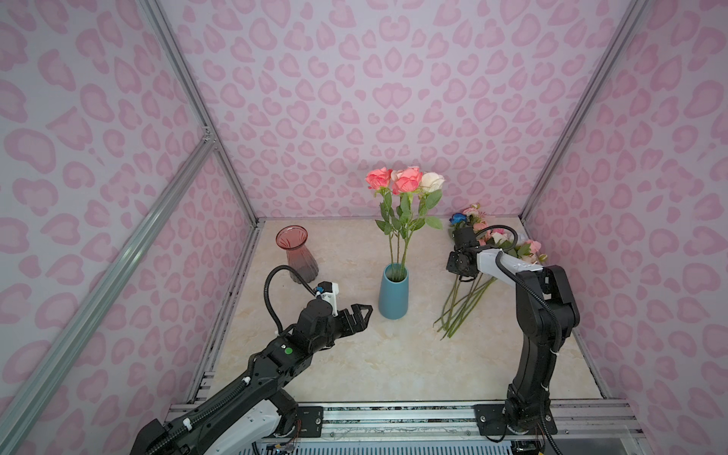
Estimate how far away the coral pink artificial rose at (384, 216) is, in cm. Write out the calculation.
Real size: about 27.0 cm
Endpoints: (377, 167), (392, 264)
Size in the image = sqrt((392 - 377)^2 + (264 - 167)^2) = 98 px
Focal length: about 280 px
Distance = focal length * real size / size in the image = 280 * 27.0 / 98 = 77.1 cm
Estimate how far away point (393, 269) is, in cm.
82.0
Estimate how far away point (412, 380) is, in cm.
81.8
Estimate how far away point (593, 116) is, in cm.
87.3
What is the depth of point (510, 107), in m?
0.91
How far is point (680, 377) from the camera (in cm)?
65.3
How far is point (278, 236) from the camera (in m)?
0.90
